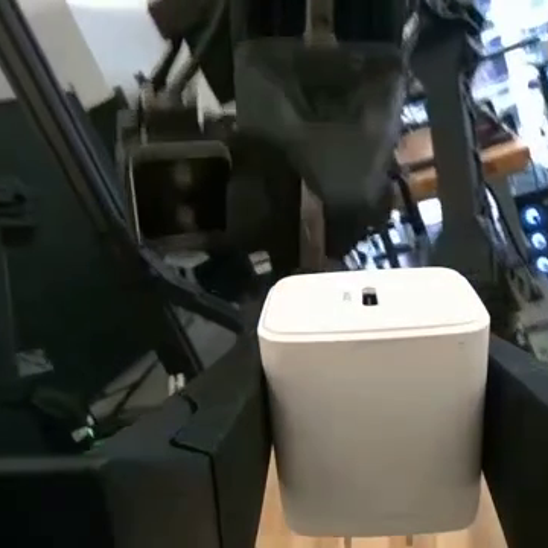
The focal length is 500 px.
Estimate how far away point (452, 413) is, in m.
0.082
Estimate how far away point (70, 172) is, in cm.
51.6
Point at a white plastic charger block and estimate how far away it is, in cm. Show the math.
Pixel: (375, 366)
Edges: (271, 407), (482, 399)
Size in the image = √((482 - 271)² + (407 - 399)²) = 211 px
Real size ≈ 3.5 cm
Distance from the camera = focal length · real size / size in the image = 500 · 3.5 / 211 = 8.3 cm
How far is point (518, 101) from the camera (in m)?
3.680
